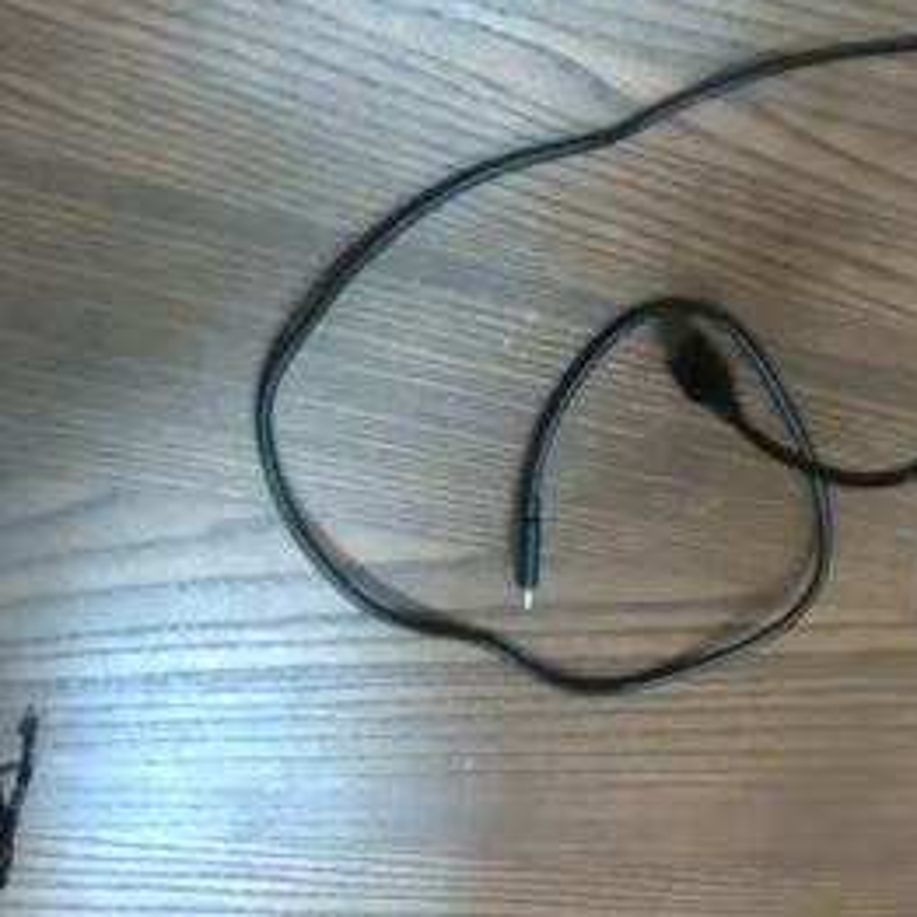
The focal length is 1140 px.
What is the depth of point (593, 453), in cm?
37.8
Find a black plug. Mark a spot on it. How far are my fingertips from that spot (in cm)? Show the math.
Where the fingertips would meet: at (552, 776), depth ≈ 9.5 cm
Black plug: at (694, 358), depth ≈ 37.6 cm
Ahead = object depth - fingertip depth = 37.6 - 9.5 = 28.1 cm
Right of the fingertips ≈ 4.4 cm
Down from the fingertips ≈ -3.8 cm
Total distance = sqrt(ahead^2 + right^2 + down^2) = sqrt(28.1^2 + 4.4^2 + (-3.8)^2) = 28.7 cm
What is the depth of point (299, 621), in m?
0.366
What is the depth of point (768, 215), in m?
0.371
